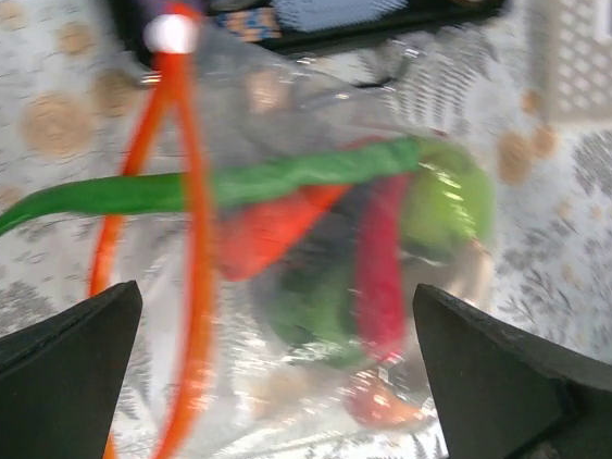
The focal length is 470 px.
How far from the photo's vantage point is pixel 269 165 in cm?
24.9

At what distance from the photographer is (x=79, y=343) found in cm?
10.3

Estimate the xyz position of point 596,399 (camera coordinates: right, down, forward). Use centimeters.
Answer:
(4.0, 2.4, 6.6)

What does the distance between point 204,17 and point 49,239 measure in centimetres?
16.4

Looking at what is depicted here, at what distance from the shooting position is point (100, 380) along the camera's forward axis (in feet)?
0.374

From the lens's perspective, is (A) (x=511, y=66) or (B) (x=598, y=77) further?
(A) (x=511, y=66)

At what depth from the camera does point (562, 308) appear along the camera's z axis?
18.07 inches

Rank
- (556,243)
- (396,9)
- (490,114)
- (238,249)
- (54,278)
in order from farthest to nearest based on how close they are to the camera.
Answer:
(556,243) > (490,114) > (396,9) > (54,278) > (238,249)

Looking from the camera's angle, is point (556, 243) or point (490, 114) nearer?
point (490, 114)

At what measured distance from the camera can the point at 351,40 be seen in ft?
1.028

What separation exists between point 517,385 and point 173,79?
17.2 centimetres

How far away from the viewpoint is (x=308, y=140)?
343 mm

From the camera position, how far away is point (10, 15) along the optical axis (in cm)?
26.4

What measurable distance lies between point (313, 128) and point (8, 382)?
0.292 m

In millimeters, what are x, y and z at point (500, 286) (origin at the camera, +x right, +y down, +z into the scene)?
(173, 51, 426)

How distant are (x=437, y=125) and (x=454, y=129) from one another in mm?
18

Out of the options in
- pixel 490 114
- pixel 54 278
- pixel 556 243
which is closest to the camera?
pixel 54 278

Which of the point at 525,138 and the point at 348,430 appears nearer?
the point at 348,430

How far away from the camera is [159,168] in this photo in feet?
0.992

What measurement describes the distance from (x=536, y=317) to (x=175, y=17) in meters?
0.407

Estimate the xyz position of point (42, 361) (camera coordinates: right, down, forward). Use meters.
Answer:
(-0.051, 0.025, 0.086)

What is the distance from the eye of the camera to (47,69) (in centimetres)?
27.3

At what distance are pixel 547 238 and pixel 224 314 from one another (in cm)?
31.2
